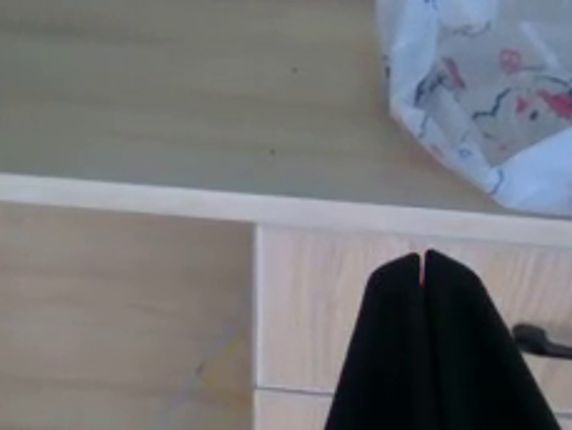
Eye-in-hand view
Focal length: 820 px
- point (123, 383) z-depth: 125.0cm
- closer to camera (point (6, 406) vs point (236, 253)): point (236, 253)
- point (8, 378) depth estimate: 127.1cm
